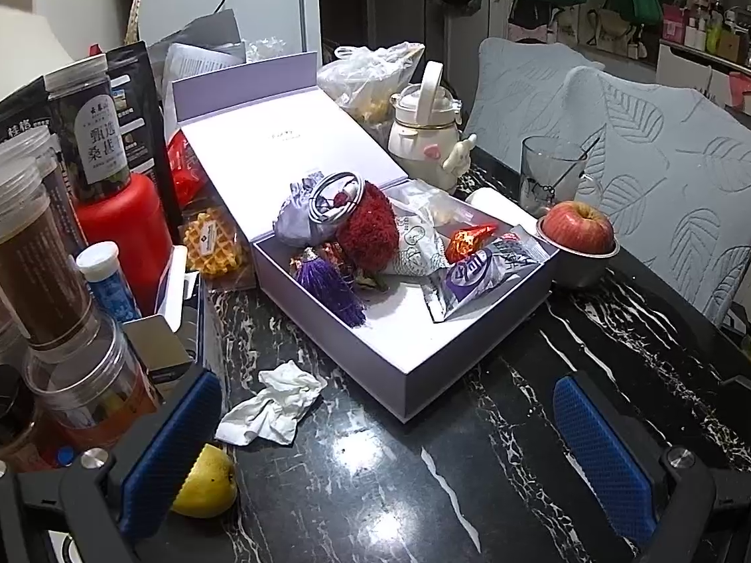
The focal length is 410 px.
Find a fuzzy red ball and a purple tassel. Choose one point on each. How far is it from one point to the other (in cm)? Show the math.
Fuzzy red ball: pixel (369, 237), depth ~ 37.3 cm
Purple tassel: pixel (317, 272), depth ~ 37.9 cm
Gap across the image ~ 5.9 cm
Depth gap = 37.9 - 37.3 = 0.6 cm
Total distance = sqrt(gap across the image**2 + depth gap**2) = sqrt(5.9**2 + 0.6**2) = 5.9 cm
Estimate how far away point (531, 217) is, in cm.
48.8
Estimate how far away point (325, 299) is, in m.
0.374
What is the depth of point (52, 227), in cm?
17.7
